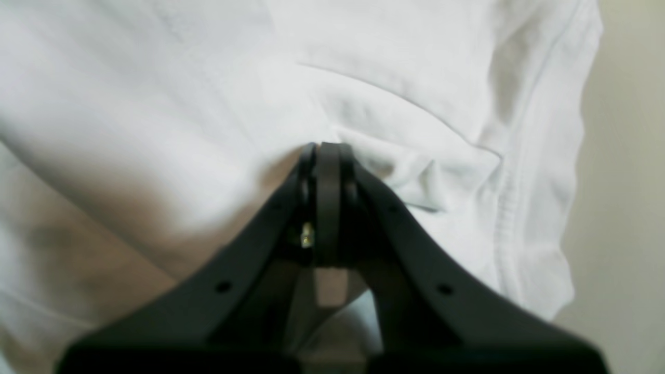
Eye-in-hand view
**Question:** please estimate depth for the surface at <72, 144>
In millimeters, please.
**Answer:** approx. 114 mm

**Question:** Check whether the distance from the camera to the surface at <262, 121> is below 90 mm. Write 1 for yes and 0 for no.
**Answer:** 0

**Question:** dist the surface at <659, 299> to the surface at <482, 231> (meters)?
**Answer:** approx. 0.153 m

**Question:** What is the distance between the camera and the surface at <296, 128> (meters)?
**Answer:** approx. 0.135 m

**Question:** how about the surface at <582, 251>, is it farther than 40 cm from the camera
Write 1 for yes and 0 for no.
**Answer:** 0

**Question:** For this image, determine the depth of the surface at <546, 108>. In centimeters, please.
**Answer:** approx. 16.6 cm

